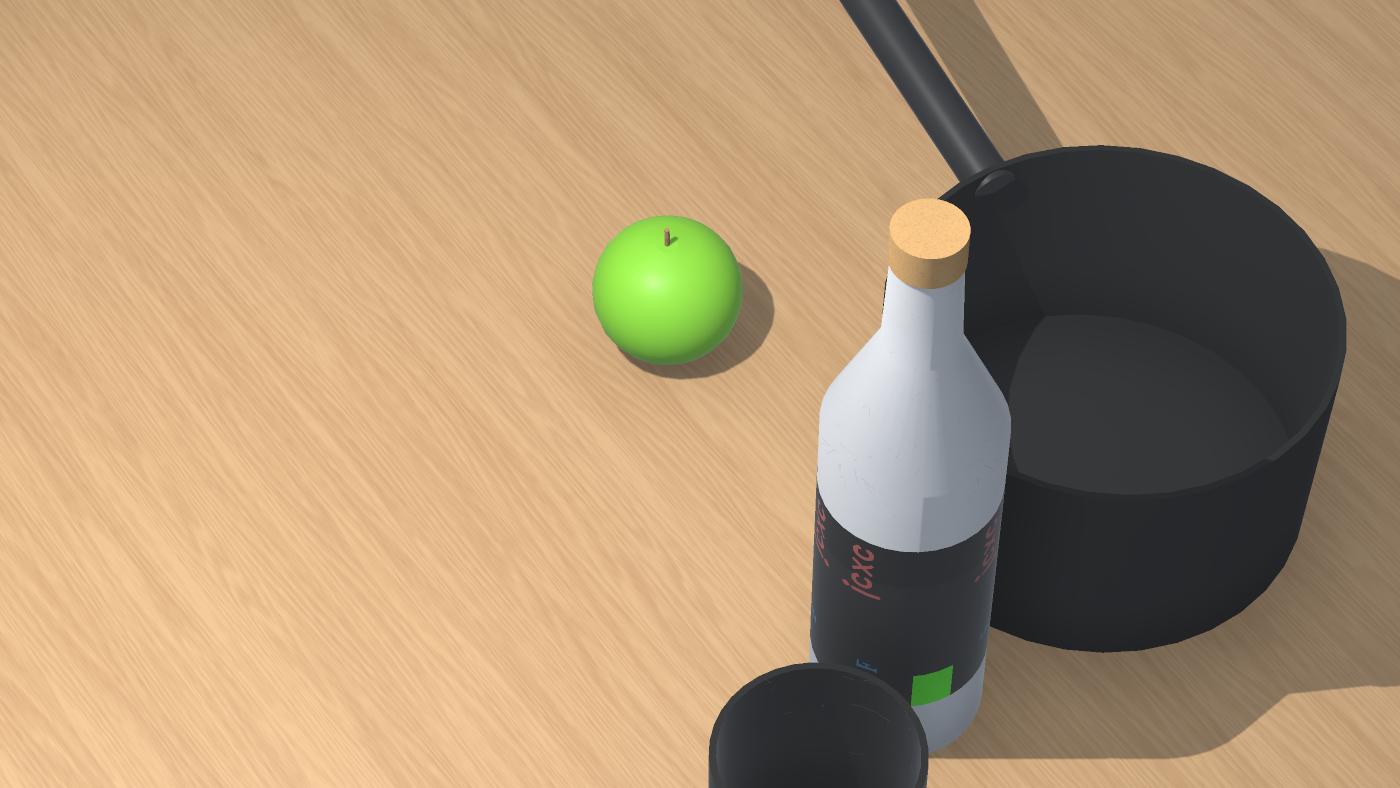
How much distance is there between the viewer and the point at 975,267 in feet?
5.350

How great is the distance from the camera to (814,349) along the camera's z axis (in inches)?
65.79

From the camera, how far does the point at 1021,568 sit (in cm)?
152.7

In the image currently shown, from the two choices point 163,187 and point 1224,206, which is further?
point 163,187

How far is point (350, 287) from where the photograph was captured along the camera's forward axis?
1.695 m

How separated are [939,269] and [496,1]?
1.835 feet

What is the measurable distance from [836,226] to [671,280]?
0.132m

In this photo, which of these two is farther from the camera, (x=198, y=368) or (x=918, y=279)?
(x=198, y=368)

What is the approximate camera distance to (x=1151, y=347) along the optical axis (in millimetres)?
1667

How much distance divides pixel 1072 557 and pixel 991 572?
0.062 metres

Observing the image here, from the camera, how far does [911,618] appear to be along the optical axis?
1447mm

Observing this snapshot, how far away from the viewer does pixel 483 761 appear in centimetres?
152.8

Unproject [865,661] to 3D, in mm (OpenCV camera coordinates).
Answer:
(69, 111, 1478)

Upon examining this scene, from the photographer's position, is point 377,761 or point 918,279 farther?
point 377,761

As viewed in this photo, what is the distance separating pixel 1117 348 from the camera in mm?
1666

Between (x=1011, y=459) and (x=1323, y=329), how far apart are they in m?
0.157

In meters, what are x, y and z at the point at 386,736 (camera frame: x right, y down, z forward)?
(-0.135, 0.148, 1.535)
